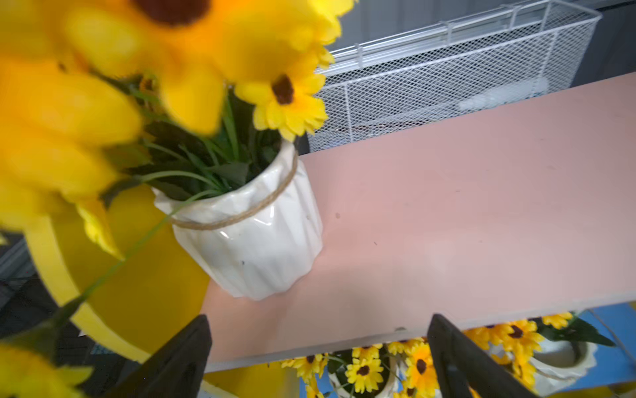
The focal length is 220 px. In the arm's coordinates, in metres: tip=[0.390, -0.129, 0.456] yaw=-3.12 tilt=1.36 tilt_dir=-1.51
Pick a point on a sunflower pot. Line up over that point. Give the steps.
Sunflower pot: pixel (250, 232)
Where the gripper would land: (331, 358)
Error right in the image: about -0.032 m
Error up in the image: about 0.038 m
Image right, in the arm's axes = (cos(yaw), sin(yaw)) = (cos(-3.12), sin(-3.12)) = (-1.000, -0.022)
Image up, in the arm's axes = (-sin(yaw), cos(yaw)) = (0.022, -1.000)
Move = error right * image right + error up * image up = -0.032 * (-1.000, -0.022) + 0.038 * (0.022, -1.000) = (0.033, -0.037) m
Target = tip + move = (0.390, -0.129) + (0.033, -0.037) = (0.423, -0.166) m
Distance to move = sqrt(0.033^2 + (-0.037)^2) = 0.050 m
Lined up already (within 0.02 m)? 0.050 >= 0.02, so no
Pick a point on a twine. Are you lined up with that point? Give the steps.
Twine: pixel (184, 224)
Where the gripper would land: (331, 358)
Error right in the image: about -0.065 m
Error up in the image: about 0.039 m
Image right, in the arm's axes = (cos(yaw), sin(yaw)) = (cos(-3.12), sin(-3.12)) = (-1.000, -0.022)
Image up, in the arm's axes = (-sin(yaw), cos(yaw)) = (0.022, -1.000)
Move = error right * image right + error up * image up = -0.065 * (-1.000, -0.022) + 0.039 * (0.022, -1.000) = (0.066, -0.038) m
Target = tip + move = (0.390, -0.129) + (0.066, -0.038) = (0.456, -0.167) m
Distance to move = sqrt(0.066^2 + (-0.038)^2) = 0.076 m
Lined up (within 0.02 m)? 0.076 >= 0.02, so no
